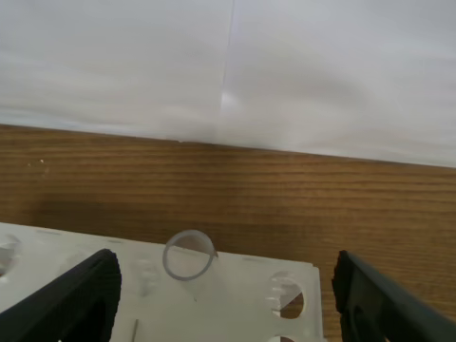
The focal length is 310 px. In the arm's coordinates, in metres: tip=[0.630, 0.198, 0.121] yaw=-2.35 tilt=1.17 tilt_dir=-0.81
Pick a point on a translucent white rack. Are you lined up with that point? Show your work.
Translucent white rack: pixel (221, 310)
Going straight down, the gripper lands at: (219, 303)
Error right in the picture ≈ 0.001 m
Error up in the picture ≈ -0.002 m
Picture right, in the arm's axes = (cos(yaw), sin(yaw)) = (cos(-2.35), sin(-2.35)) = (-0.703, -0.711)
Picture up, in the arm's axes = (-sin(yaw), cos(yaw)) = (0.711, -0.703)
Move = error right × picture right + error up × picture up = 0.001 × (-0.703, -0.711) + (-0.002) × (0.711, -0.703) = (-0.002, 0.001) m
New position = tip + move = (0.630, 0.198) + (-0.002, 0.001) = (0.628, 0.199) m
Length of the move = √((-0.002)² + 0.001²) = 0.002 m
Lined up (within 0.02 m)? 0.002 < 0.02, so yes
